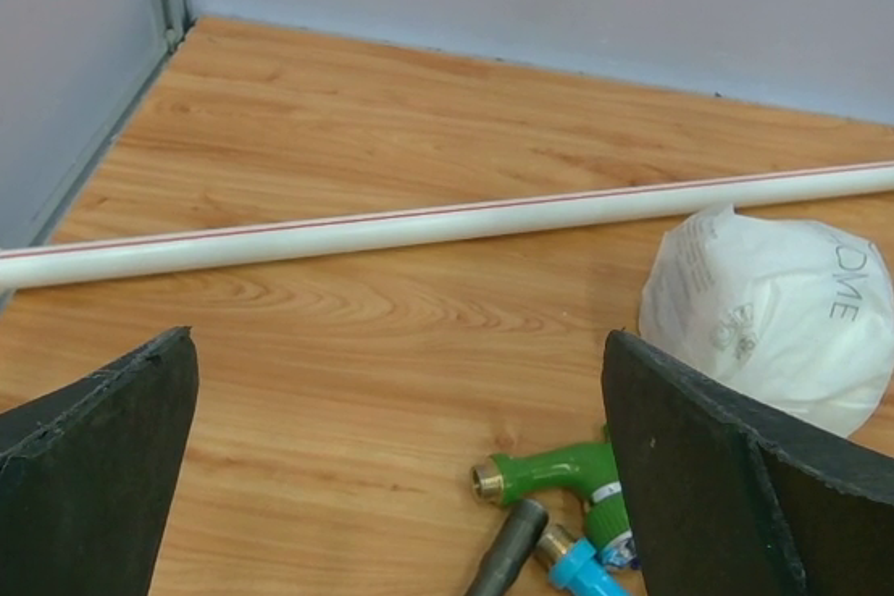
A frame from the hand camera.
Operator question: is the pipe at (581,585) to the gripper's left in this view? No
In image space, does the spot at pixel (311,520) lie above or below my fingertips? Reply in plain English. The spot at pixel (311,520) appears below the fingertips in the image.
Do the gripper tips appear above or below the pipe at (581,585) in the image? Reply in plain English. The gripper tips appear above the pipe at (581,585) in the image.
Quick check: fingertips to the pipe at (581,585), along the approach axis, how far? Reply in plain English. Moving straight along its axis, the tool tip reaches the level of the pipe at (581,585) after 0.4 inches.
